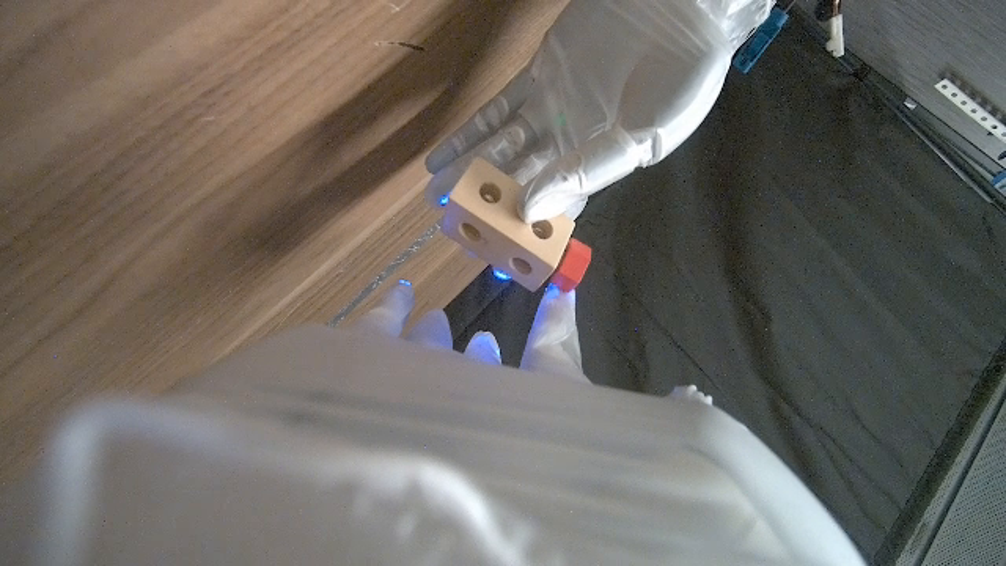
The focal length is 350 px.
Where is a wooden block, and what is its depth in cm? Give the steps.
Position in the image: (506, 225)
Opposite edges: (452, 188), (559, 263)
Size in pixels = sqrt((559 - 452)**2 + (263 - 188)**2) = 131 px
Real size ~ 5.6 cm
Distance from the camera = focal length * real size / size in pixels = 350 * 5.6 / 131 = 15.0 cm
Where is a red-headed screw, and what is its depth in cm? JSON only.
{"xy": [572, 263], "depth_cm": 16.0}
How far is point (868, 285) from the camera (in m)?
0.709
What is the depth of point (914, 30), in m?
1.532
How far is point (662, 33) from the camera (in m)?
0.176
